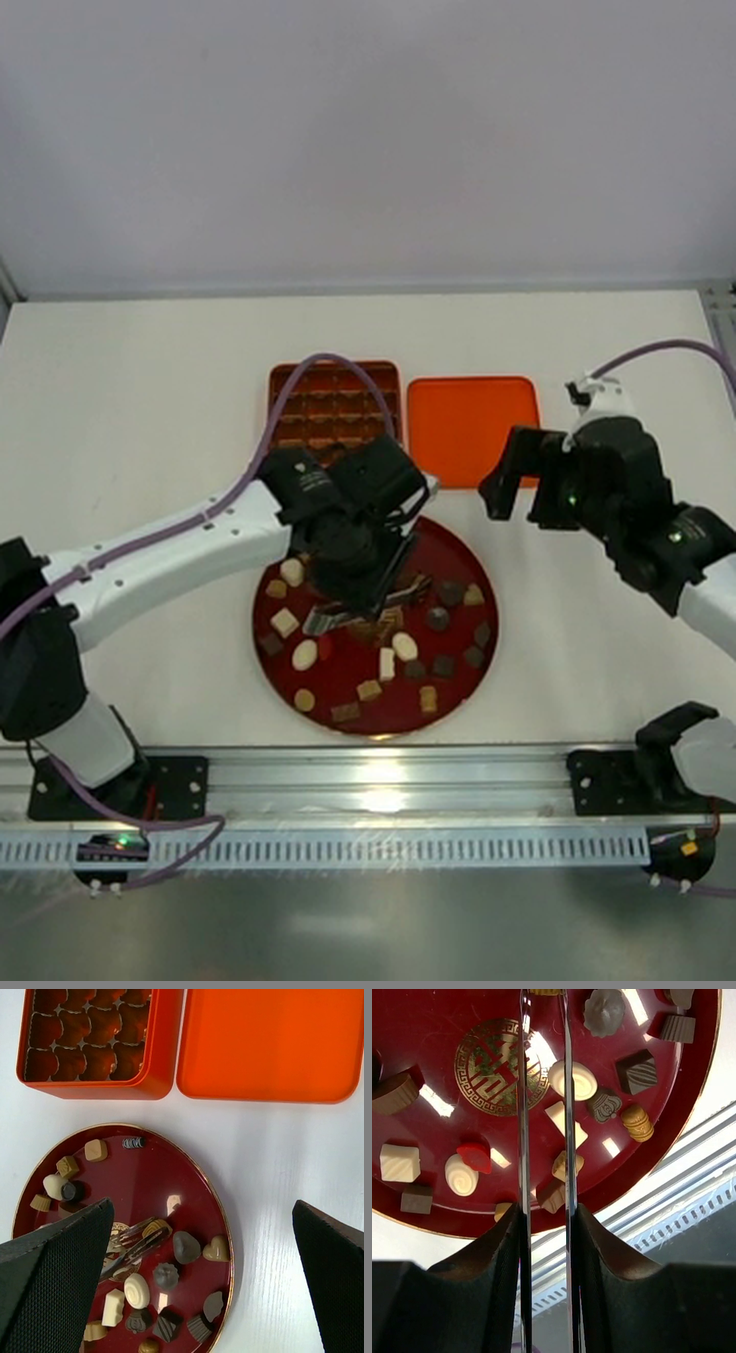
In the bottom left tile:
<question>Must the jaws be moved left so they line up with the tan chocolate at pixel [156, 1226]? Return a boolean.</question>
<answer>True</answer>
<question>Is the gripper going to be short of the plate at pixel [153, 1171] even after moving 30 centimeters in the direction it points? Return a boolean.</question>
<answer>False</answer>
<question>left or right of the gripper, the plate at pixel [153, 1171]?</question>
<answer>Left</answer>
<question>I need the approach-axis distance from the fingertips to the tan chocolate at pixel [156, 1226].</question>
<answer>About 0.081 meters</answer>
